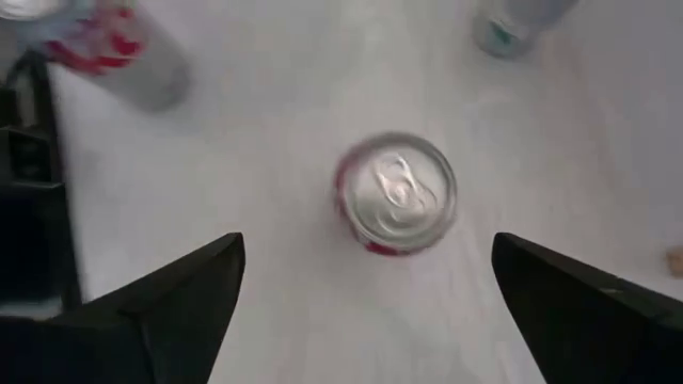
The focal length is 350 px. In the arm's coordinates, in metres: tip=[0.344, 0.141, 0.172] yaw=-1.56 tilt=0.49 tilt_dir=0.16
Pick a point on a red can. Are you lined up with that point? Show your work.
Red can: at (397, 194)
Spot straight below the gripper: (373, 245)
Error right in the image ≈ 0.011 m
Error up in the image ≈ 0.024 m
Image right, in the arm's axes = (cos(yaw), sin(yaw)) = (cos(-1.56), sin(-1.56)) = (0.011, -1.000)
Image up, in the arm's axes = (-sin(yaw), cos(yaw)) = (1.000, 0.011)
Move = error right * image right + error up * image up = 0.011 * (0.011, -1.000) + 0.024 * (1.000, 0.011) = (0.024, -0.011) m
Target = tip + move = (0.344, 0.141) + (0.024, -0.011) = (0.368, 0.130) m
Distance to move = sqrt(0.024^2 + (-0.011)^2) = 0.026 m
Lined up (within 0.02 m)? 0.026 >= 0.02, so no
